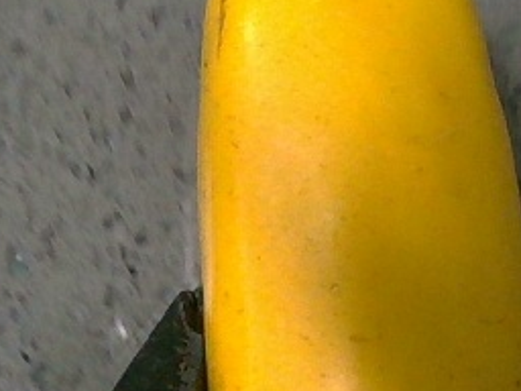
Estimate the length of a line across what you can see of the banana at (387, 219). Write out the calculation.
Real span ≈ 3.3 cm
Edges: (202, 227), (520, 214)
Span in pixels = √((520 − 202)² + (227 − 214)²) = 318 px
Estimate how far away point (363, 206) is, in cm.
7.6
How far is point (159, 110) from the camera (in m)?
0.125
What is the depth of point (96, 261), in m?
0.120
